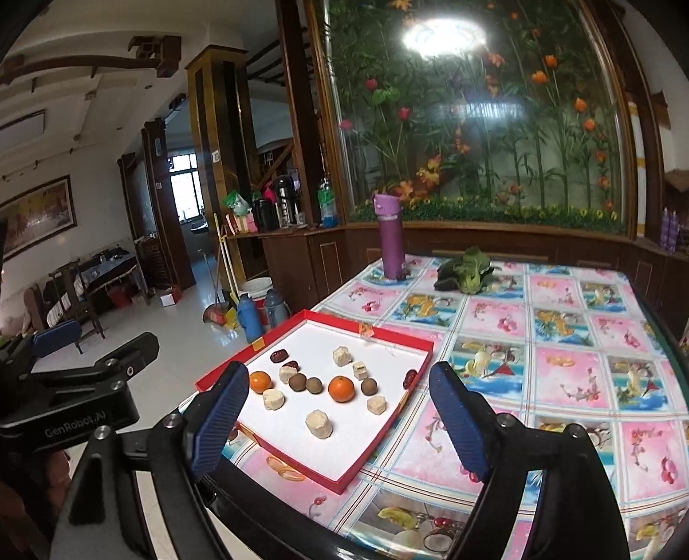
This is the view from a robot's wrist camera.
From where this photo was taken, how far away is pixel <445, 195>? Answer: Somewhere near 1.378 meters.
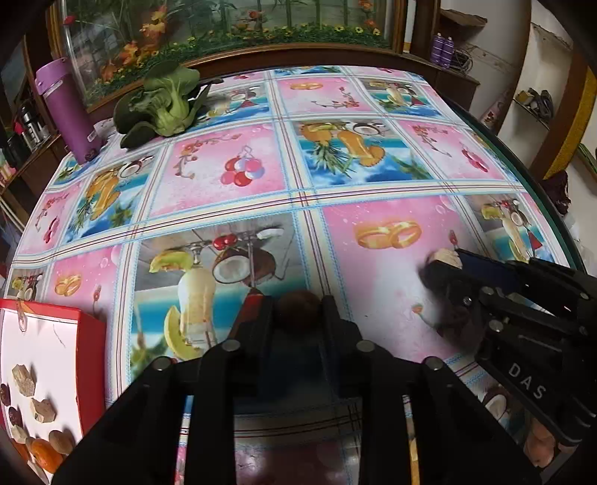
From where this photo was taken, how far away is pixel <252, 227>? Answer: Somewhere near 0.154 meters.
